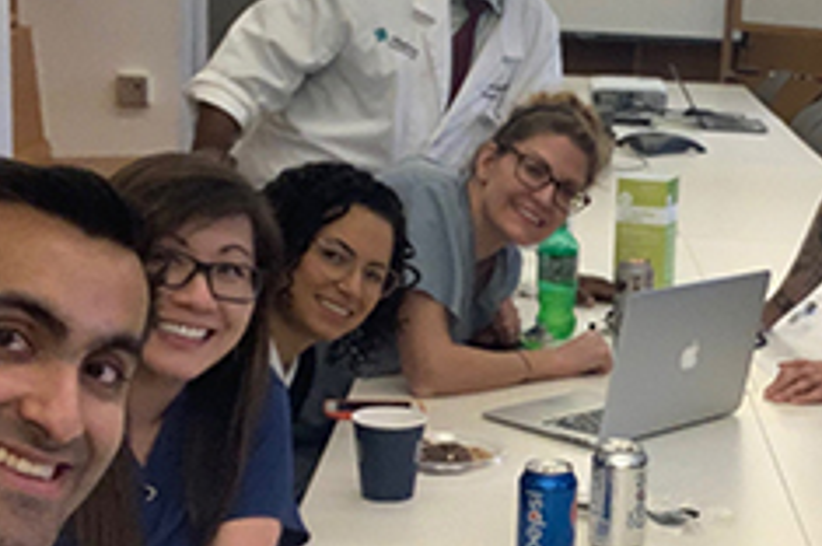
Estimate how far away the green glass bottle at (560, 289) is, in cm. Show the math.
Opposite edges: (558, 227), (558, 341)
Actual span ≈ 21.3 cm
Span in the image = 341 − 227 = 114 px
Focal length ≈ 1750 px
Depth = focal length × actual span ÷ span in the image = 1750 × 21.3 ÷ 114 = 327.0 cm
